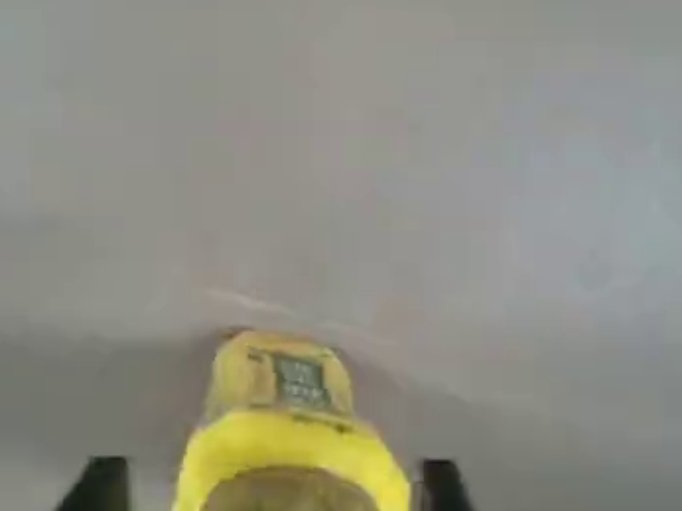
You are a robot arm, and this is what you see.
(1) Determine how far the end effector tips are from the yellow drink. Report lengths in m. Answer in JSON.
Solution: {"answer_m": 0.014}
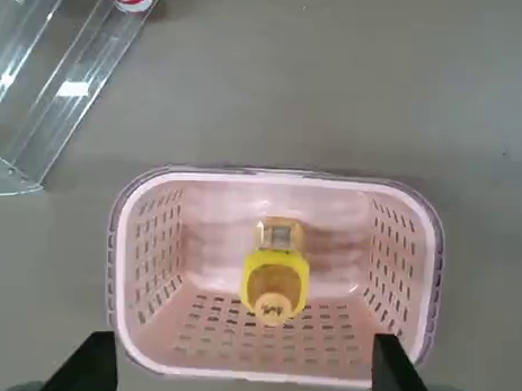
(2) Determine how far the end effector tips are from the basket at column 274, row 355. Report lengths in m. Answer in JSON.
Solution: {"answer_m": 0.310}
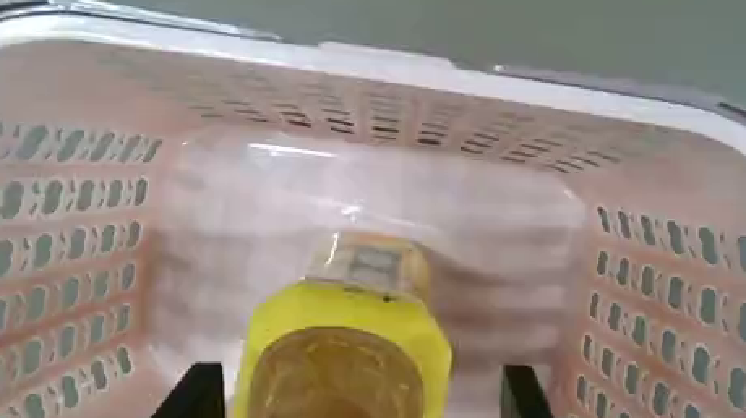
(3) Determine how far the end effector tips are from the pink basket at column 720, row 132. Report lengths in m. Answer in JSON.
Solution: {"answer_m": 0.121}
